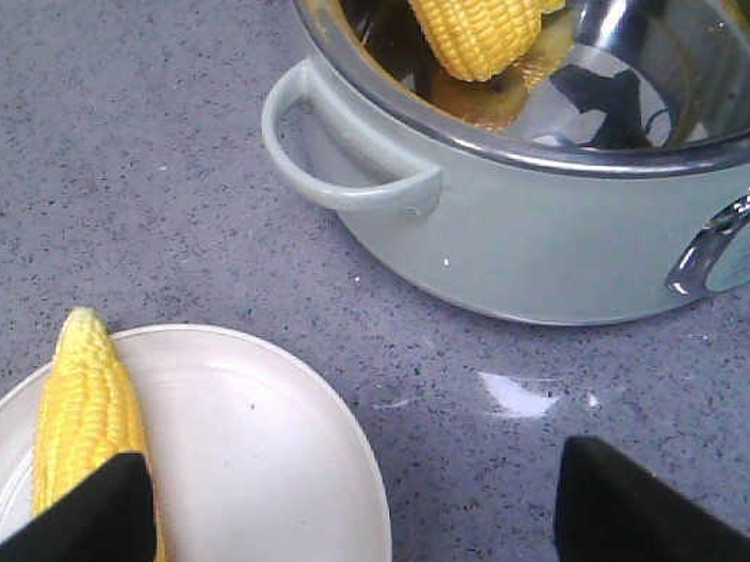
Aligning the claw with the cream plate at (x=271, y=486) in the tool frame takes 34 millimetres to the left and 117 millimetres down.
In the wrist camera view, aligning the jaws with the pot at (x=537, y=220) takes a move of 68 millimetres to the right and 11 millimetres up.
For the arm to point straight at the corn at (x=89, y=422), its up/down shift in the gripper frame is 76 millimetres down.
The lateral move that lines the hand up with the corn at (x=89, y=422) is 105 millimetres to the left.
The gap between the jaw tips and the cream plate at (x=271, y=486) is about 207 millimetres.
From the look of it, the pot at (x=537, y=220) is 251 millimetres from the camera.
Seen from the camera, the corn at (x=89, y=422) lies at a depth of 291 millimetres.
